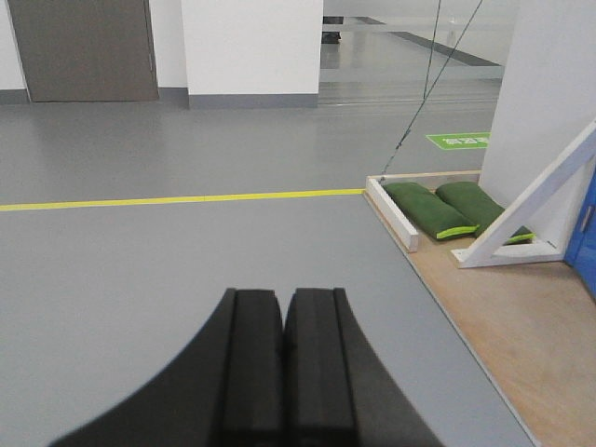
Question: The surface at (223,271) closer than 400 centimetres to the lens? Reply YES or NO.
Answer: YES

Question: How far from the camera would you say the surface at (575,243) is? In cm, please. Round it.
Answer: about 160 centimetres

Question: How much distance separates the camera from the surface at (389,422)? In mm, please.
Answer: about 89 millimetres

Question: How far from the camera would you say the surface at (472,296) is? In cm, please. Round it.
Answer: about 148 centimetres

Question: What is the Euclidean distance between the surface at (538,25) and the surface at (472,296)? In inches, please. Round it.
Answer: about 41 inches

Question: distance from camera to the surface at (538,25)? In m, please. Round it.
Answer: about 1.70 metres

